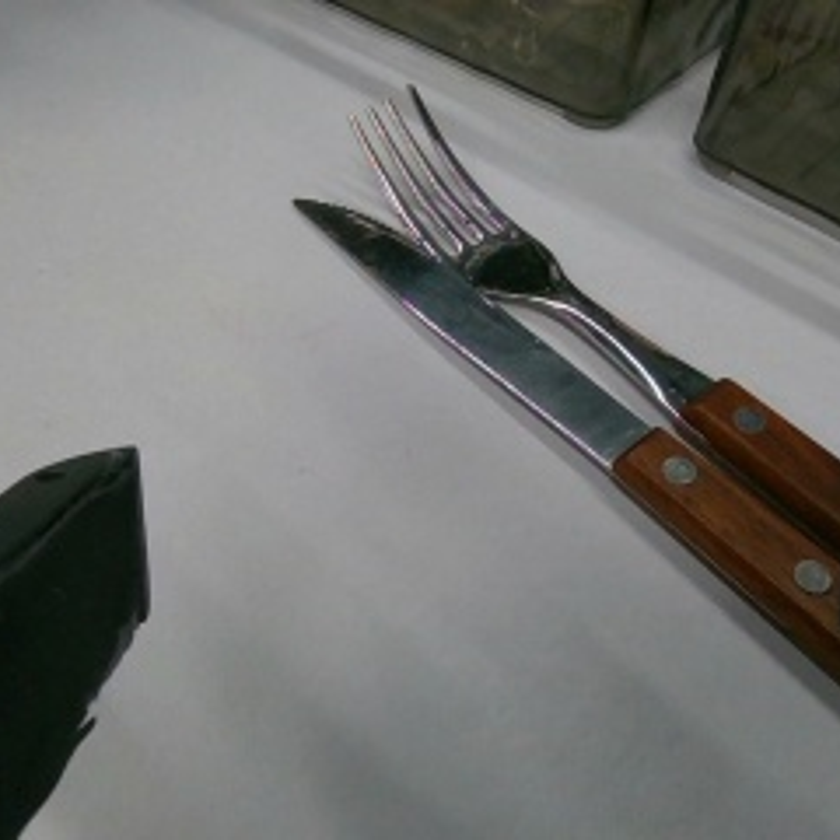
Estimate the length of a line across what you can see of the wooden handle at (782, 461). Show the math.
Real size ≈ 1.3 cm
Edge pixels: (759, 489), (804, 435)
Size in pixels = √((804 - 759)² + (489 - 435)²) = 70 px
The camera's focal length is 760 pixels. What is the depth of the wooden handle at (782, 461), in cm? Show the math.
Distance from the camera = focal length × real size / size in pixels = 760 × 1.3 / 70 = 14.1 cm
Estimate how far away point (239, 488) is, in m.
0.14
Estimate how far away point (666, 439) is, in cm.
14.0
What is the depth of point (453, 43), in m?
0.22
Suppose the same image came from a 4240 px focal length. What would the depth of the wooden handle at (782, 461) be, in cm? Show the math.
Distance from the camera = focal length × real size / size in pixels = 4240 × 1.3 / 70 = 78.7 cm
